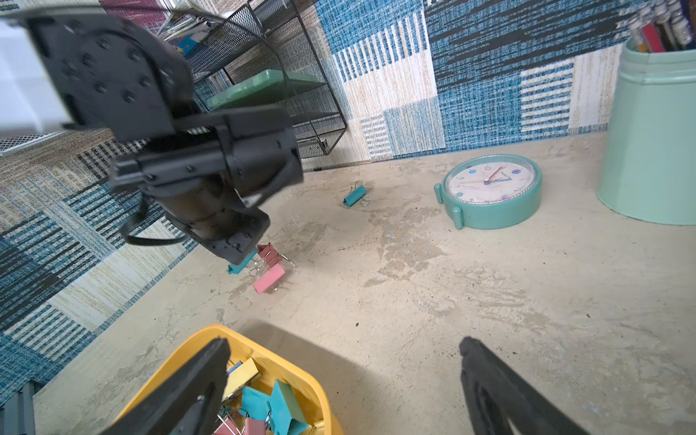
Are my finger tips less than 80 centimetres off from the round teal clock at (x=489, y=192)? Yes
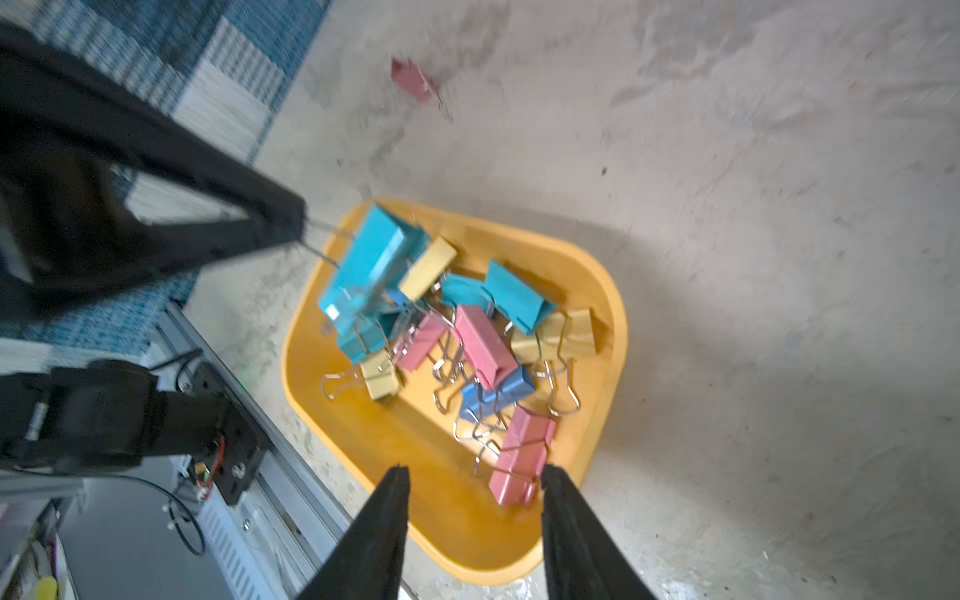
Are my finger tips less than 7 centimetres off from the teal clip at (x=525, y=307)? No
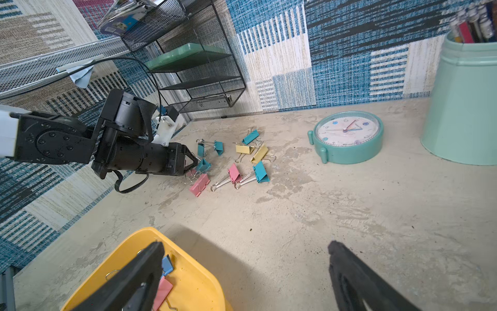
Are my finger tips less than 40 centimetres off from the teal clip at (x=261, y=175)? Yes
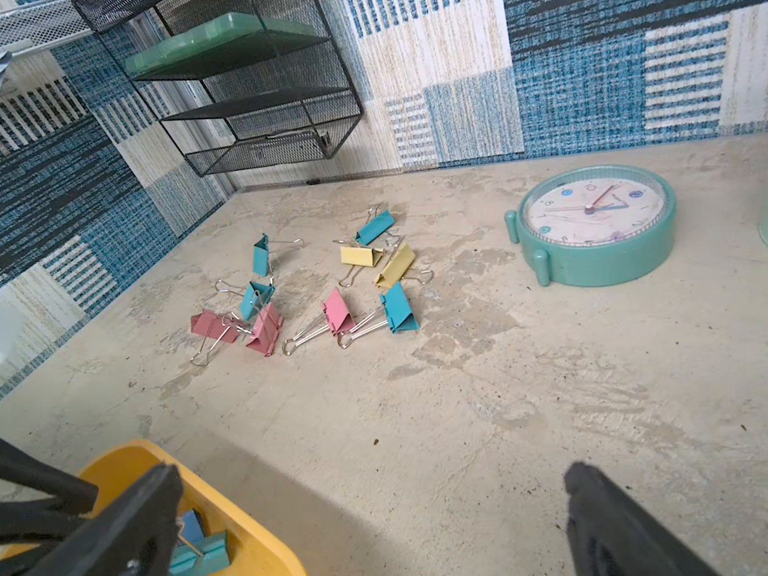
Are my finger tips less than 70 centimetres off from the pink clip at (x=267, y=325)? Yes
